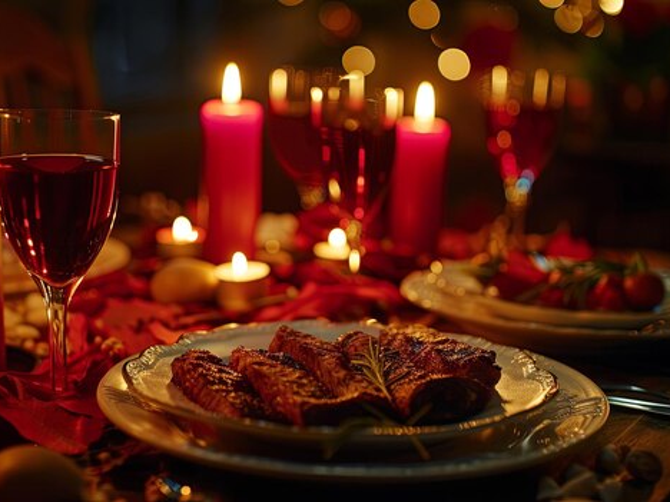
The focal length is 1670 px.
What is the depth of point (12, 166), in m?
0.994
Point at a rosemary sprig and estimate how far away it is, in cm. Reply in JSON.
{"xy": [377, 368], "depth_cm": 96.2}
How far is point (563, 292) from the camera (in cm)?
128.6
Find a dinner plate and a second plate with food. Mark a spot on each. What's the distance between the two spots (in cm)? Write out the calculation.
Dinner plate: pixel (444, 461), depth: about 90.4 cm
Second plate with food: pixel (325, 441), depth: about 87.7 cm
Offset across the image: about 6.6 cm
Depth offset = 90.4 - 87.7 = 2.7 cm
Distance = sqrt(offset across the image^2 + depth offset^2) = sqrt(6.6^2 + 2.7^2) = 7.1 cm
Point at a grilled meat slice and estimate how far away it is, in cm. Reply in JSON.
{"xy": [418, 384], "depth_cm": 92.4}
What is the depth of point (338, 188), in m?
1.325
